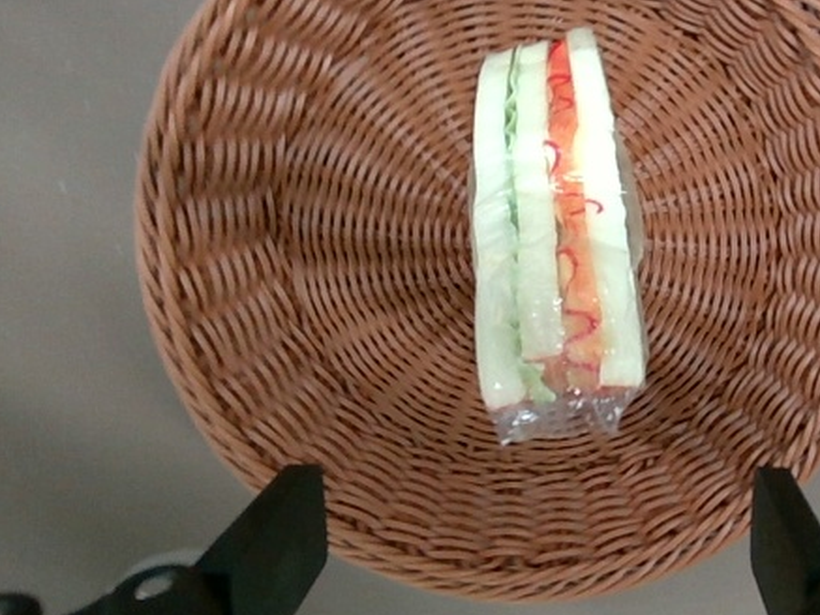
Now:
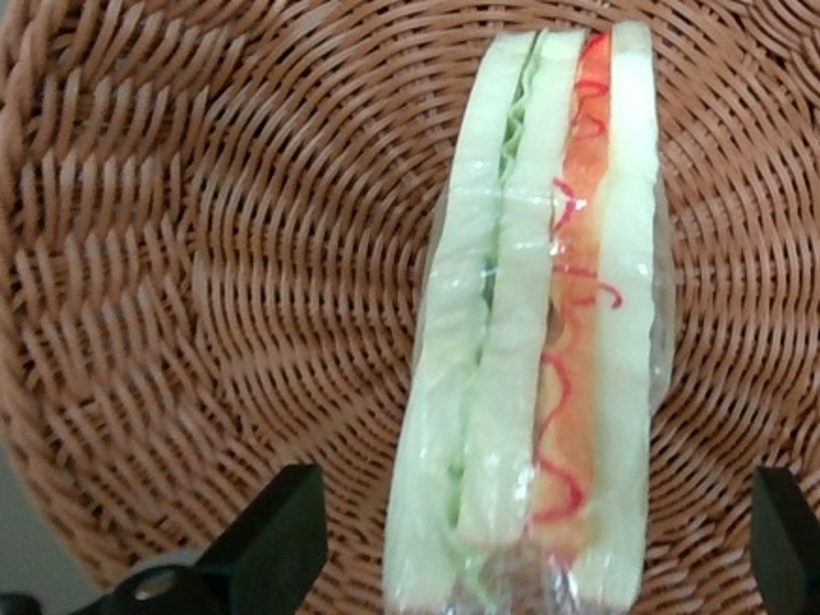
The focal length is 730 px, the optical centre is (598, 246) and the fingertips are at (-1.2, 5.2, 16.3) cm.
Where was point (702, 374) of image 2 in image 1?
[684, 278]
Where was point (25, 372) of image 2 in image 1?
[197, 356]
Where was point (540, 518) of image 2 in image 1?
[573, 338]
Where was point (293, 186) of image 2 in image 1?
[357, 195]
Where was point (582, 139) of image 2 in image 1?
[559, 112]
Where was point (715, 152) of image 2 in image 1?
[659, 111]
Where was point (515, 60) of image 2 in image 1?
[502, 70]
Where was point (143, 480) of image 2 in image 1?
[288, 430]
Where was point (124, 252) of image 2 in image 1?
[245, 266]
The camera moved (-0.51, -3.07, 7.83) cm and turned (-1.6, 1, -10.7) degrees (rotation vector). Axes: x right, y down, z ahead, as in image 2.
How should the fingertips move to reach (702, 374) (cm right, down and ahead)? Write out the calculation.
In image 1: (684, 278)
Lens distortion: small
Without the rotation = (684, 278) rotated by (1.6, -1, 10.7) degrees = (666, 272)
Shift in y = 272 - 374 = -102 px
Pixels from centre = 272 - 246 = 26 px
Depth = (focal length · move down - pixels from centre · move ahead) / shift = (730 · (-3.07) - 26 · 7.83) / (-102) = (-2241.1 - 203.58) / (-102) = -2444.68 / (-102) = 24.0 cm
Right of the camera = (x - centre x) · depth / focal length = (702 - 598) · 24.0 / 730 = 3.4 cm
Down from the camera = (y - centre y) · depth / focal length = (374 - 246) · 24.0 / 730 = 4.2 cm
Offset = (right, down, depth) - fingertips = (3.4, 4.2, 24.0) - (-1.2, 5.2, 16.3) = (4.6, -1.0, 7.7) cm
Would the fingertips close on that exact spot? no
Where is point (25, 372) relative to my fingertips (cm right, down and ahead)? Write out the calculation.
In image 1: (197, 356)
Lens distortion: small
Without the rotation = (197, 356) rotated by (1.6, -1, 10.7) degrees = (170, 258)
Shift in x = 170 - 25 = 145 px
Pixels from centre = 170 - 598 = -428 px
Depth = (focal length · move right - pixels from centre · move ahead) / shift = (730 · (-0.51) - (-428) · 7.83) / 145 = (-372.3 - (-3351.24)) / 145 = 2978.94 / 145 = 20.5 cm
Right of the camera = (x - centre x) · depth / focal length = (25 - 598) · 20.5 / 730 = -16.1 cm
Down from the camera = (y - centre y) · depth / focal length = (372 - 246) · 20.5 / 730 = 3.5 cm
Offset = (right, down, depth) - fingertips = (-16.1, 3.5, 20.5) - (-1.2, 5.2, 16.3) = (-14.9, -1.7, 4.2) cm
Would the fingertips close on that exact spot? no
